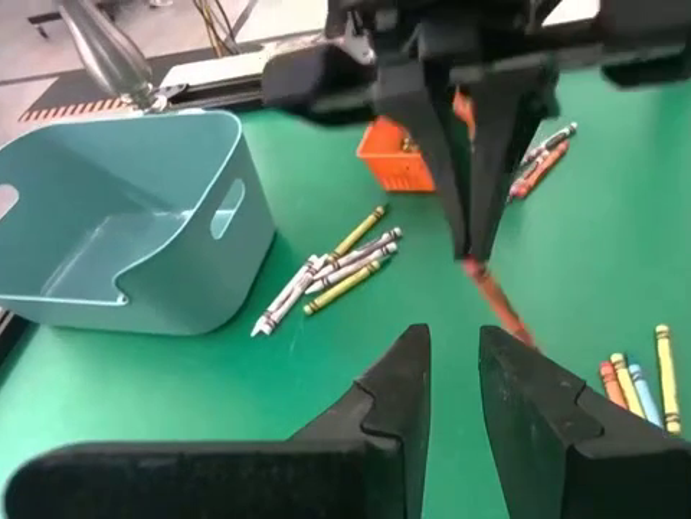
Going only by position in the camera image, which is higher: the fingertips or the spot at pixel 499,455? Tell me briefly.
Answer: In the camera image, the fingertips appear higher than the spot at pixel 499,455.
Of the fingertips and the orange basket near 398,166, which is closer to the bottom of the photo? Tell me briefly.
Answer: The fingertips are closer to the bottom edge than the orange basket near 398,166.
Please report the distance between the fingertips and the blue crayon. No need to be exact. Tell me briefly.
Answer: My estimate: 251 millimetres.
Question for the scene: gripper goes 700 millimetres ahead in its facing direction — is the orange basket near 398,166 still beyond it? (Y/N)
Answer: N.
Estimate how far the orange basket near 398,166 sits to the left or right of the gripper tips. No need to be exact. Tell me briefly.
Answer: From here, 26 millimetres left.
